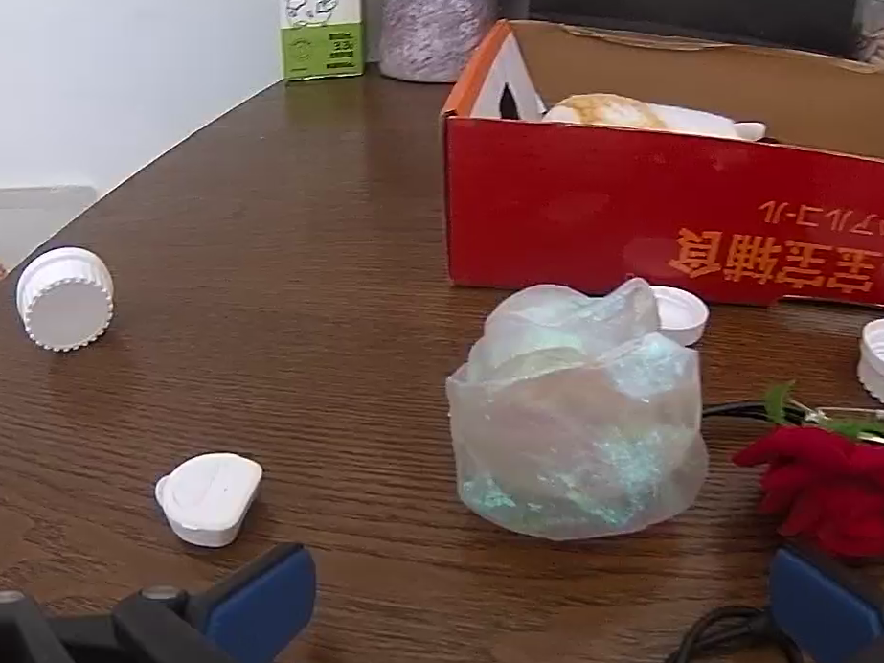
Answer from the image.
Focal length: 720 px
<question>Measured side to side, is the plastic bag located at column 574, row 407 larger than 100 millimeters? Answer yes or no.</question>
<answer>no</answer>
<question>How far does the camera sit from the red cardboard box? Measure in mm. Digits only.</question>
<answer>245</answer>
